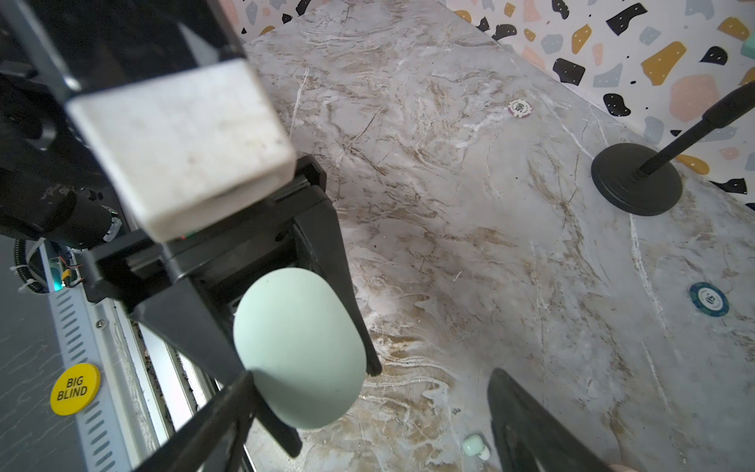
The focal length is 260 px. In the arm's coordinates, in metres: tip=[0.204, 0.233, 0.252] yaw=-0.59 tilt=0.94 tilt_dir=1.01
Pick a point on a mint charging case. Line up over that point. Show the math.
Mint charging case: pixel (300, 347)
Spot straight below the gripper: (377, 378)
Offset right in the image ~ -0.026 m
Offset up in the image ~ 0.012 m
Image right, in the arm's axes = (cos(yaw), sin(yaw)) = (cos(-0.59), sin(-0.59)) = (0.831, -0.556)
Image up, in the arm's axes = (-sin(yaw), cos(yaw)) = (0.556, 0.831)
Move = offset right * image right + offset up * image up = -0.026 * (0.831, -0.556) + 0.012 * (0.556, 0.831) = (-0.015, 0.024) m
New position = tip + move = (0.204, 0.233) + (-0.015, 0.024) = (0.189, 0.257) m
Length of the move = sqrt((-0.015)**2 + 0.024**2) = 0.028 m
Already lined up (within 0.02 m)? 0.028 >= 0.02, so no
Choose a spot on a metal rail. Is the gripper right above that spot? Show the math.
Metal rail: pixel (81, 327)
Spot straight below the gripper: (377, 378)
Offset right in the image ~ -0.374 m
Offset up in the image ~ 0.057 m
Image right, in the arm's axes = (cos(yaw), sin(yaw)) = (cos(-0.59), sin(-0.59)) = (0.831, -0.556)
Image up, in the arm's axes = (-sin(yaw), cos(yaw)) = (0.556, 0.831)
Move = offset right * image right + offset up * image up = -0.374 * (0.831, -0.556) + 0.057 * (0.556, 0.831) = (-0.279, 0.255) m
New position = tip + move = (0.204, 0.233) + (-0.279, 0.255) = (-0.075, 0.488) m
Length of the move = sqrt((-0.279)**2 + 0.255**2) = 0.378 m
Lined up (within 0.02 m)? 0.378 >= 0.02, so no
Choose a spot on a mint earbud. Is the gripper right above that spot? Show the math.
Mint earbud: pixel (474, 445)
Spot straight below the gripper: (377, 378)
Offset right in the image ~ 0.099 m
Offset up in the image ~ -0.058 m
Image right, in the arm's axes = (cos(yaw), sin(yaw)) = (cos(-0.59), sin(-0.59)) = (0.831, -0.556)
Image up, in the arm's axes = (-sin(yaw), cos(yaw)) = (0.556, 0.831)
Move = offset right * image right + offset up * image up = 0.099 * (0.831, -0.556) + (-0.058) * (0.556, 0.831) = (0.050, -0.103) m
New position = tip + move = (0.204, 0.233) + (0.050, -0.103) = (0.254, 0.130) m
Length of the move = sqrt(0.050**2 + (-0.103)**2) = 0.114 m
Lined up (within 0.02 m)? 0.114 >= 0.02, so no
